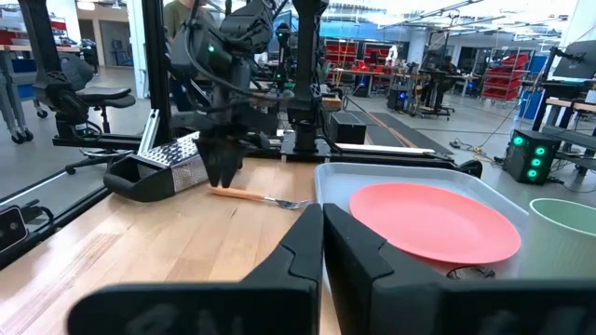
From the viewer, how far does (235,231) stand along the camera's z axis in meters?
0.448

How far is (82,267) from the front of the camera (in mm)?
352

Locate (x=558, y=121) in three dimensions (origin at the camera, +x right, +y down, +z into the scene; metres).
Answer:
(3.097, -0.567, 3.570)

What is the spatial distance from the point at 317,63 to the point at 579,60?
163.41 inches

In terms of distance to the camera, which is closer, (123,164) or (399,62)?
(123,164)

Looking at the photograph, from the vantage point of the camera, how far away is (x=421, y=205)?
0.569 meters

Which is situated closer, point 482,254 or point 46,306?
point 46,306

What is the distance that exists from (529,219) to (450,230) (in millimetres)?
146

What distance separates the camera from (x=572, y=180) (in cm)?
349.6

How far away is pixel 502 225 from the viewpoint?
18.44 inches

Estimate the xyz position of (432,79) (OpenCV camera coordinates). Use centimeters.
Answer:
(232.1, -155.4, 522.9)

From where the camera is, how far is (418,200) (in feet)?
1.901

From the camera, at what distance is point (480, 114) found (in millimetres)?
5193

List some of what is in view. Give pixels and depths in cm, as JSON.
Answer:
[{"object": "fork", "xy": [253, 196], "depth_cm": 55.3}]

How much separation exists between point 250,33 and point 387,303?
474 millimetres

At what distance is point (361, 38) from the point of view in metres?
5.312

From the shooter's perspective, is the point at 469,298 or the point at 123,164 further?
the point at 123,164

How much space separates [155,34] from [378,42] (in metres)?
5.259
